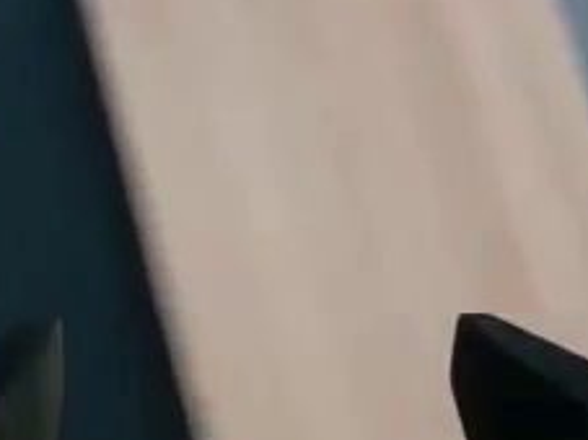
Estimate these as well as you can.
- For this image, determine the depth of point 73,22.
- About 0.362 m
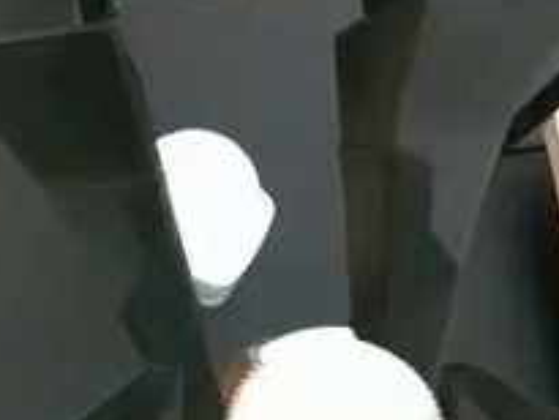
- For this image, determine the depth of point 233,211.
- About 0.267 m
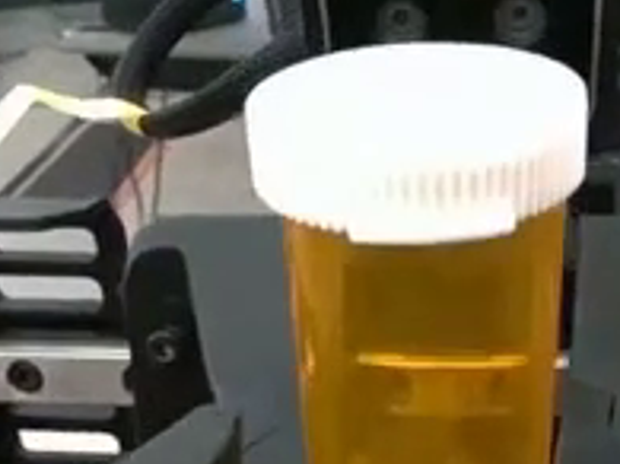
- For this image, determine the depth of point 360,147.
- About 0.075 m
